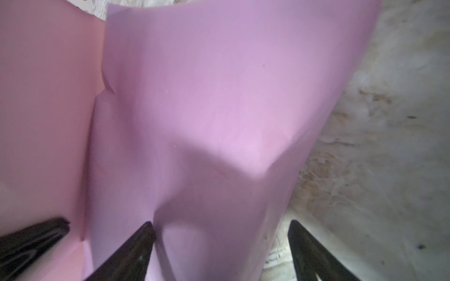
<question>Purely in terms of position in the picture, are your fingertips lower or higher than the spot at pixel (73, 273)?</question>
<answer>Higher</answer>
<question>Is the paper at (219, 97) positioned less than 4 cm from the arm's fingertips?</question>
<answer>No</answer>
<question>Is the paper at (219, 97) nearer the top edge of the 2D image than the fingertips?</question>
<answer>Yes</answer>
